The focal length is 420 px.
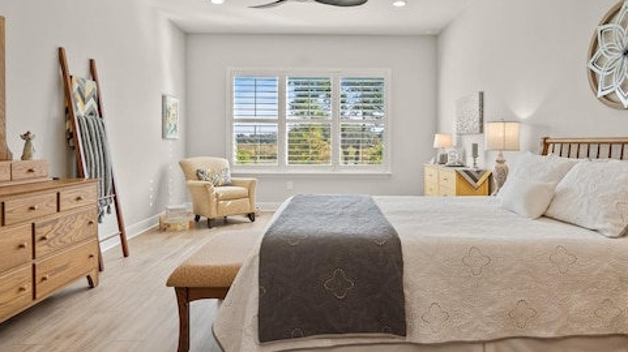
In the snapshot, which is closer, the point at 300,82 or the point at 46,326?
the point at 46,326

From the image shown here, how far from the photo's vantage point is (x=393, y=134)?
6.41 meters

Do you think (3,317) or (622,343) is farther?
(3,317)

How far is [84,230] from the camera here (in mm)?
3067

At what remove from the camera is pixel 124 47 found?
15.1 feet

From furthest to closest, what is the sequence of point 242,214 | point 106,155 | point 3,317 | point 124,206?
point 242,214 → point 124,206 → point 106,155 → point 3,317

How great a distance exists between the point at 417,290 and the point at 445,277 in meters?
0.13

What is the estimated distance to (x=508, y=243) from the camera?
170 centimetres

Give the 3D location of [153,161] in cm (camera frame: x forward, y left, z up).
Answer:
(536, 201, 20)

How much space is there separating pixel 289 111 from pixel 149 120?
2.10 meters

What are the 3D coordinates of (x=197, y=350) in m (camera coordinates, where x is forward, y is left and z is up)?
(2.26, 0.60, -0.91)

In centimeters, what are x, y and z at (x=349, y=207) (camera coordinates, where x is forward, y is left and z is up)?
(252, -22, -19)

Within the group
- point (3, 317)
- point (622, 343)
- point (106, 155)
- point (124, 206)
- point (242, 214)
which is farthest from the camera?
point (242, 214)

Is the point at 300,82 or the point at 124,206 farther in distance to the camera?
the point at 300,82

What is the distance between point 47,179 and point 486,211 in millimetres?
2972

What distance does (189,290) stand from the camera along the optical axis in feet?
6.74

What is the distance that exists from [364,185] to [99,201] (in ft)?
12.4

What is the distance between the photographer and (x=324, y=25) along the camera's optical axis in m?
5.79

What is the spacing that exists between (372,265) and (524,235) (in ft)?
2.30

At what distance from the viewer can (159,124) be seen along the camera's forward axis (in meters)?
5.54

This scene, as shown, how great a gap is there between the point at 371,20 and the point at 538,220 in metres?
4.13

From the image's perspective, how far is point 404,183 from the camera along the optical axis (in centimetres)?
645

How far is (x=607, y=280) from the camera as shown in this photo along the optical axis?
163cm
